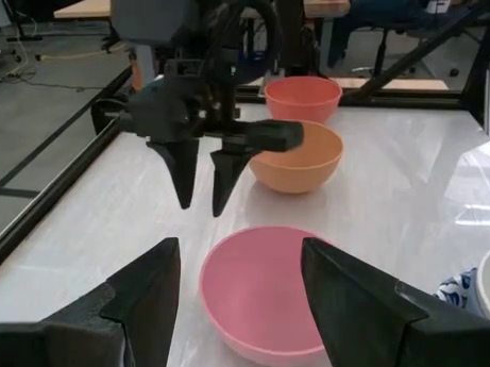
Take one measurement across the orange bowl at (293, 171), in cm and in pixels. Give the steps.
Actual size: about 13.8 cm
Edge pixels: (267, 186), (336, 134)
Size in the image = sqrt((336 - 267)^2 + (186 - 134)^2) = 86 px
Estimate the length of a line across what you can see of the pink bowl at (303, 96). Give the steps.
Actual size: about 14.9 cm
Edge pixels: (265, 95), (338, 101)
Size in the image = sqrt((338 - 265)^2 + (101 - 95)^2) = 73 px
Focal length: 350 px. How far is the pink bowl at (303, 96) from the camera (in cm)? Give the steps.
Depth = focal length * actual size / size in the image = 350 * 14.9 / 73 = 71.4 cm
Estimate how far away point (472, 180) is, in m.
0.522
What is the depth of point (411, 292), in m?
0.069
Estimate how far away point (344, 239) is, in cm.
45.3
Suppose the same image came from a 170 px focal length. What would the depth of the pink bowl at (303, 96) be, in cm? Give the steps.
Depth = focal length * actual size / size in the image = 170 * 14.9 / 73 = 34.7 cm
